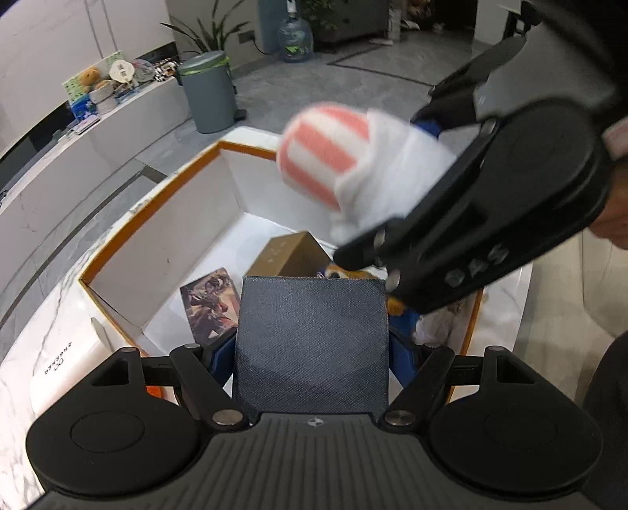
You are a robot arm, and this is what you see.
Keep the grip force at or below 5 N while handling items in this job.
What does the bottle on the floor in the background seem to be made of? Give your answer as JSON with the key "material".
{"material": "plastic"}

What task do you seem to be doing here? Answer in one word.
Packing

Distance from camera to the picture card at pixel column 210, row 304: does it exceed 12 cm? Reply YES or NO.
YES.

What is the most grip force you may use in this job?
5 N at most

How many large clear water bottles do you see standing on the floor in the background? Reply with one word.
One

